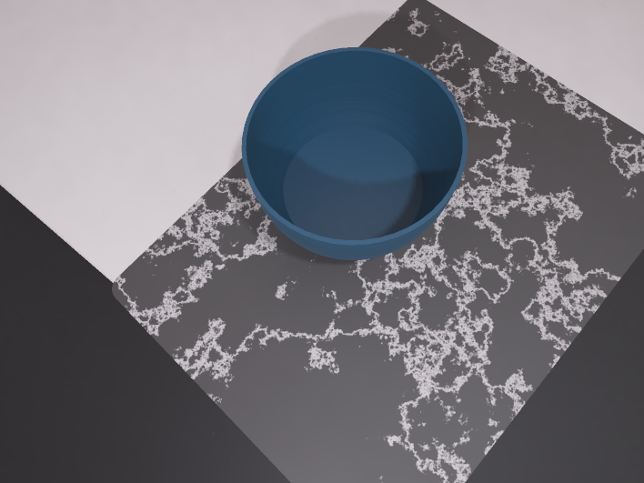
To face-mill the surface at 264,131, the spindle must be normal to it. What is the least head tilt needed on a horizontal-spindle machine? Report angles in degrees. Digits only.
7
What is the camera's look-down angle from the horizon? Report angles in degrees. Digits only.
70
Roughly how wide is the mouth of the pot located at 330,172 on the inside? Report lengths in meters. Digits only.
0.19
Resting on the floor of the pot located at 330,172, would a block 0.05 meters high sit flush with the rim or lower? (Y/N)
Y
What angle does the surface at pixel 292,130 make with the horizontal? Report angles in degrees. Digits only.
70
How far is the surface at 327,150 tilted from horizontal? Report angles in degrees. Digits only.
0
